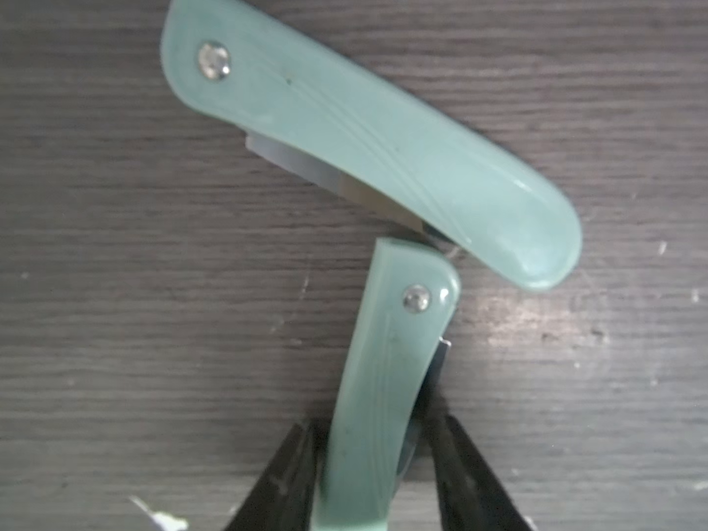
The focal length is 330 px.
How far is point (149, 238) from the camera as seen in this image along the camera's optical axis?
0.265ft

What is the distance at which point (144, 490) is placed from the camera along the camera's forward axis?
103 mm

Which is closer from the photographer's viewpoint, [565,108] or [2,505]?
[565,108]

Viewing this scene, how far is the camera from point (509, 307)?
8.2cm

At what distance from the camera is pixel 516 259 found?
0.234ft

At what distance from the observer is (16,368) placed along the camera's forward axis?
0.306ft

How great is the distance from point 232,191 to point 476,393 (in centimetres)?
7.9

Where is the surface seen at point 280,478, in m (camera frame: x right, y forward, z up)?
(-0.015, 0.072, -0.042)

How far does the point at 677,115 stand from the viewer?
6.8cm

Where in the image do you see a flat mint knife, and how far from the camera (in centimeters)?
(369, 135), 6.5 centimeters

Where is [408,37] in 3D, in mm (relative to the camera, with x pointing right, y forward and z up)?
(12, 67, 45)

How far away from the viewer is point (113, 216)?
80 millimetres

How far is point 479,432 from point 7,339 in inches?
5.02

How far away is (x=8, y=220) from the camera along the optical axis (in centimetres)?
8.2

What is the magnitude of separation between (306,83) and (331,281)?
1.61 inches

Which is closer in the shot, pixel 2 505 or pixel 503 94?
pixel 503 94

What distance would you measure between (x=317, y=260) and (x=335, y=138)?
27 millimetres

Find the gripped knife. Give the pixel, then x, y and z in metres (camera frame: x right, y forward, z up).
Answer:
(380, 365), at (0.006, 0.077, -0.022)
